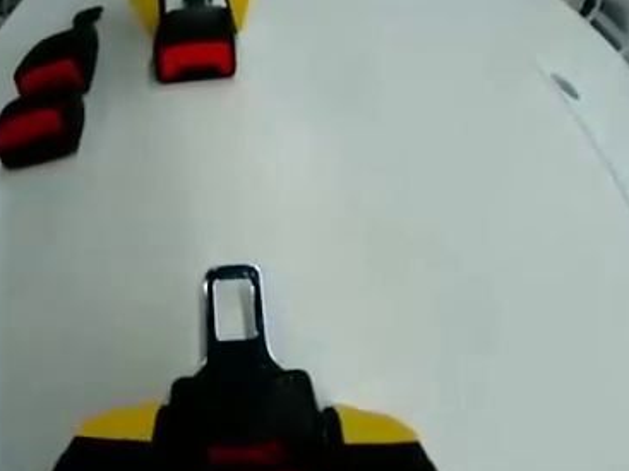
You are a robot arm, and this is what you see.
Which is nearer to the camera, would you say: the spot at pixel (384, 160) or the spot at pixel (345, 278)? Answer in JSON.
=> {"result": "spot at pixel (345, 278)"}
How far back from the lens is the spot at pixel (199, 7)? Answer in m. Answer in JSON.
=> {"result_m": 0.209}
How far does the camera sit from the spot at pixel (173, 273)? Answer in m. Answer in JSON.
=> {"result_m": 0.143}
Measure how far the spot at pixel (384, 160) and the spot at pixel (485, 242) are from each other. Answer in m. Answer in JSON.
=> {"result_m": 0.070}
